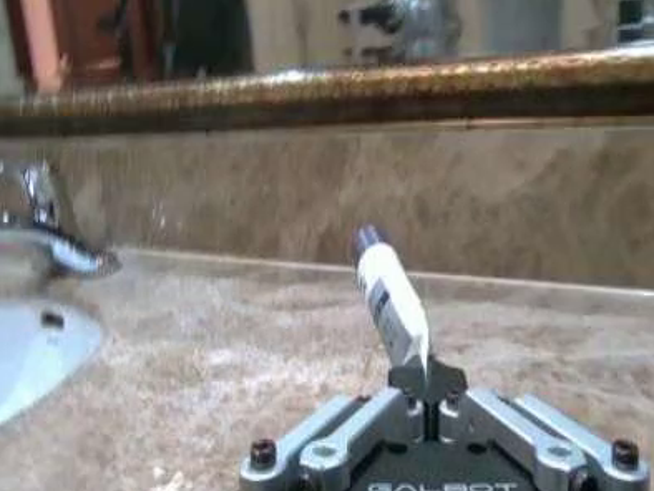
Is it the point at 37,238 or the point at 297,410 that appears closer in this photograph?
the point at 297,410

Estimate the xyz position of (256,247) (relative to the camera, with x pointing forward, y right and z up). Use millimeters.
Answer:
(724, -89, -2)

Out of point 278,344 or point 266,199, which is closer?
point 278,344

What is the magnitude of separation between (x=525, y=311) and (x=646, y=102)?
0.606 ft

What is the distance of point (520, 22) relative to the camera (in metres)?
1.261

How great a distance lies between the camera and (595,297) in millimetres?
505

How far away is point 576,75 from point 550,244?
0.132m

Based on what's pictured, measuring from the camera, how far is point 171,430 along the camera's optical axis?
438 millimetres

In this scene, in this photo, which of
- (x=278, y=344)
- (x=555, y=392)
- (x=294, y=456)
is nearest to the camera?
(x=294, y=456)

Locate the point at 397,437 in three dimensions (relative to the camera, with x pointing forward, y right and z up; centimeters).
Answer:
(16.5, 2.2, -4.4)

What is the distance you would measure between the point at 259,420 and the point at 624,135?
380 millimetres

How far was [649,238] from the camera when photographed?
484mm

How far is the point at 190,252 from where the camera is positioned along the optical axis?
0.784m

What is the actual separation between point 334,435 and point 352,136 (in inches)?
19.28

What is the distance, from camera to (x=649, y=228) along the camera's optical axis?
18.97 inches

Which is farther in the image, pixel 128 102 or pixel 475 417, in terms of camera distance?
pixel 128 102

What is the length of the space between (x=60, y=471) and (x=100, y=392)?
0.089 metres

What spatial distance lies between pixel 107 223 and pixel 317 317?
438 mm

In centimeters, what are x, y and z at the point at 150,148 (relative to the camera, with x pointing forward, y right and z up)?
(78.2, -24.2, 10.2)

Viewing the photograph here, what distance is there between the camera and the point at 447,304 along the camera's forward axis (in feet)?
1.781

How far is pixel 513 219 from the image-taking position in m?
0.547

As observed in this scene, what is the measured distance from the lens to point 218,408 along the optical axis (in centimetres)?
45.3

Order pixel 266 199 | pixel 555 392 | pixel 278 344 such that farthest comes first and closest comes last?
pixel 266 199 > pixel 278 344 > pixel 555 392
